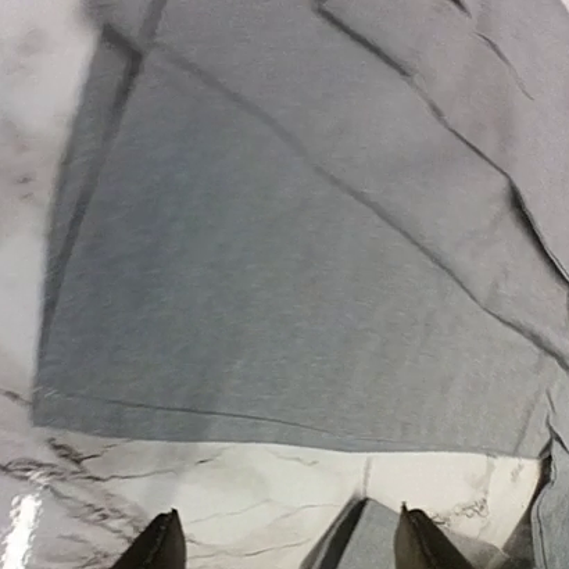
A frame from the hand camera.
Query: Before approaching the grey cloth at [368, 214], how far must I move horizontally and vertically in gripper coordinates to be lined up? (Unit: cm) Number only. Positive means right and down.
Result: (3.1, -3.9)
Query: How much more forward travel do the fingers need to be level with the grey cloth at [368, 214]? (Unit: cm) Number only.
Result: 11.7
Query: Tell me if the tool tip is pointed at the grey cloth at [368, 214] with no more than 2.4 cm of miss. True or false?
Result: False
